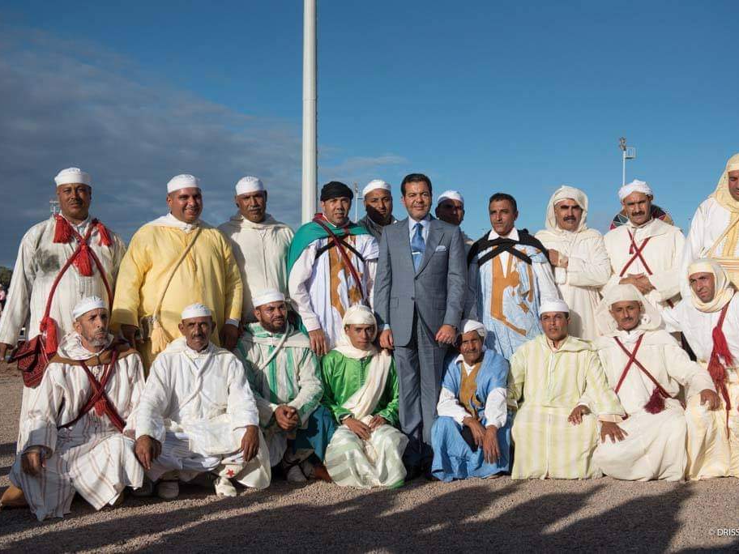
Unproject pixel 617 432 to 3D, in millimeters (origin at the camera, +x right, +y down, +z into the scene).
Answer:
(1727, 1088, 5039)

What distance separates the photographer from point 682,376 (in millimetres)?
5206

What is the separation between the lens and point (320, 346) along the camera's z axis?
554 cm

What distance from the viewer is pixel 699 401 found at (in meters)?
5.07

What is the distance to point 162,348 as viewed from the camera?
5.20m

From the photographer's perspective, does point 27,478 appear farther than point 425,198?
No

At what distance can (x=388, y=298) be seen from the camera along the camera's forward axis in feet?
18.3

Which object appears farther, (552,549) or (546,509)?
(546,509)

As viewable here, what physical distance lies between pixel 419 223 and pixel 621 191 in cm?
189

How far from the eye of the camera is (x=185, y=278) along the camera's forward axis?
5275mm

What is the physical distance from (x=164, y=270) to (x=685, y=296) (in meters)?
3.88

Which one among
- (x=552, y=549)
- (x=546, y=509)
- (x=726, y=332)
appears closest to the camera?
(x=552, y=549)

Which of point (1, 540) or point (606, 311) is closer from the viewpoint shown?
point (1, 540)

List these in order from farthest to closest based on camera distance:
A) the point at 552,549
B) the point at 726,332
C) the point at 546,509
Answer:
1. the point at 726,332
2. the point at 546,509
3. the point at 552,549

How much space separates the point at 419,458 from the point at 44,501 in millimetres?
2471

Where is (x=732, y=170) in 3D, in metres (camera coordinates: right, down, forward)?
(2.81, -0.83, 5.58)

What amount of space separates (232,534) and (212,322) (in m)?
1.63

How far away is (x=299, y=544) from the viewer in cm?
381

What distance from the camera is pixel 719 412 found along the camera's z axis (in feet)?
16.7

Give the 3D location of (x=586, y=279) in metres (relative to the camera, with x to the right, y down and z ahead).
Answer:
(1.72, 0.02, 5.75)

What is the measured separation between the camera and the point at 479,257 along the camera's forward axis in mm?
5926

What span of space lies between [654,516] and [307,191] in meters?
5.45

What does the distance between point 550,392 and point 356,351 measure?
1.46 m
